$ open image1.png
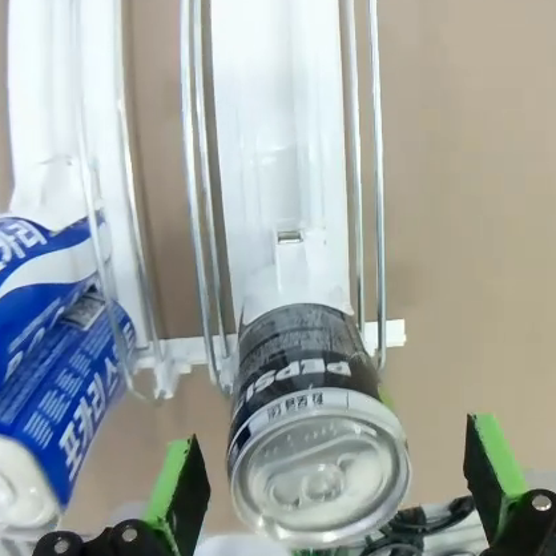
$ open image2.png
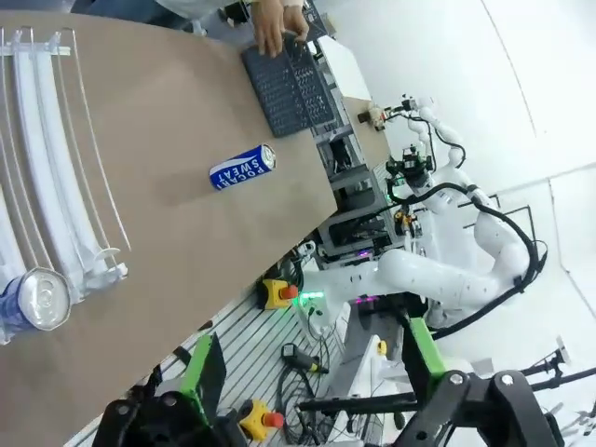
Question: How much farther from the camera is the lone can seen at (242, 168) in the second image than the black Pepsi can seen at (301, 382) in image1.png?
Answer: 47.6 centimeters

